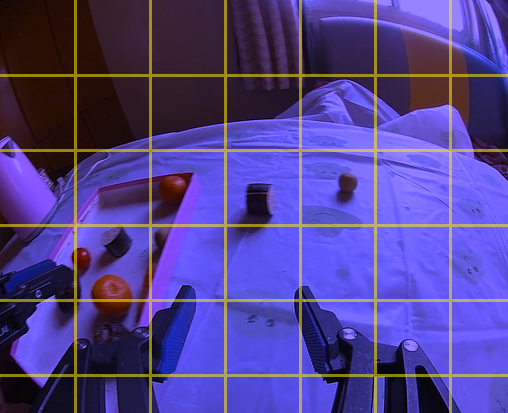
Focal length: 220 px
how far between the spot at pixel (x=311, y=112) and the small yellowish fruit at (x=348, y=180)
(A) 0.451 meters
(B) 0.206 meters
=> A
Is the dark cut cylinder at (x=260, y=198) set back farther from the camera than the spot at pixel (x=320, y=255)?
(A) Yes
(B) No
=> A
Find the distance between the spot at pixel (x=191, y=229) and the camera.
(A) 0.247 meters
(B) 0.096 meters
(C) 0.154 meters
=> A
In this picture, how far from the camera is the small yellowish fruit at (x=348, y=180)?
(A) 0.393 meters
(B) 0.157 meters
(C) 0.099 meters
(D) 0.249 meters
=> D
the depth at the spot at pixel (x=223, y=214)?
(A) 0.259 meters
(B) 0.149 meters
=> A
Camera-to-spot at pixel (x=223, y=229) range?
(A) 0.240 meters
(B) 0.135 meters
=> A
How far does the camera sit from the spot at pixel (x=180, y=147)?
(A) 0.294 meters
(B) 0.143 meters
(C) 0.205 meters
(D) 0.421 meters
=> D
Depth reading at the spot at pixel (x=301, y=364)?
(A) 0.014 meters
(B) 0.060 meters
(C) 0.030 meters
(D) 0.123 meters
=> D
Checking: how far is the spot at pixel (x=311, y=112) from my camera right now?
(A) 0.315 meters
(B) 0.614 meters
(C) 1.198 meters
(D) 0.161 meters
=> B
